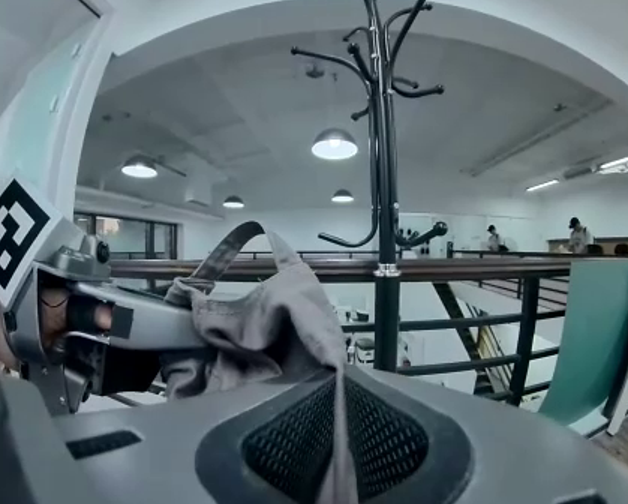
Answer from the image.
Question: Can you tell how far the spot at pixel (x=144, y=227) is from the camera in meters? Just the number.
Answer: 5.06

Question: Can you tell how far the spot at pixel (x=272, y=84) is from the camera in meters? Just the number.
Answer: 2.54

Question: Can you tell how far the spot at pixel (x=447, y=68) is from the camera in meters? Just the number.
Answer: 2.18

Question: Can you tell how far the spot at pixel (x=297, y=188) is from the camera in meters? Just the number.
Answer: 5.19

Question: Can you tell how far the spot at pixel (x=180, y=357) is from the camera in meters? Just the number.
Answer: 0.14

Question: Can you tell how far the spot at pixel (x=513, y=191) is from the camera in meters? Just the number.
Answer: 4.34

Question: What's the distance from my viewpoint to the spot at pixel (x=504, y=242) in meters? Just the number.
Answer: 4.30

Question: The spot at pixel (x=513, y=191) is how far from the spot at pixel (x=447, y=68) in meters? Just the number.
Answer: 4.03

